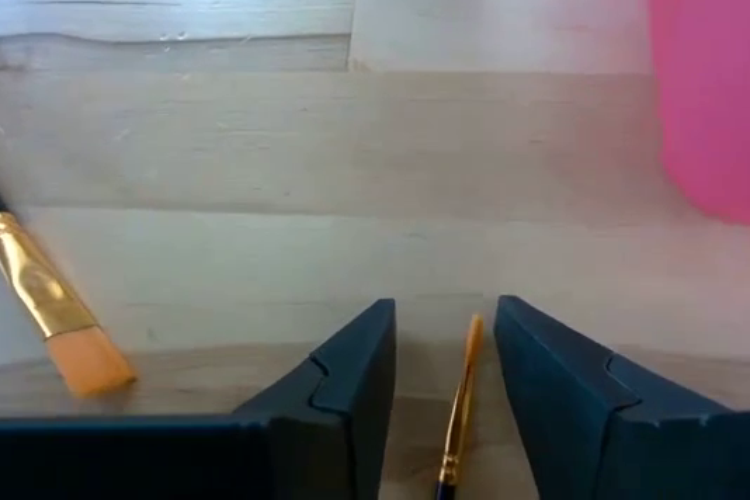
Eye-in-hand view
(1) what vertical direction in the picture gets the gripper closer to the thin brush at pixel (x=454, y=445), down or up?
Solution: Down.
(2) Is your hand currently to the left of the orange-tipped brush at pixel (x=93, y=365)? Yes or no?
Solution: No.
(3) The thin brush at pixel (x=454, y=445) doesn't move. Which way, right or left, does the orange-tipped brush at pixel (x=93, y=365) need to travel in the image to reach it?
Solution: Right.
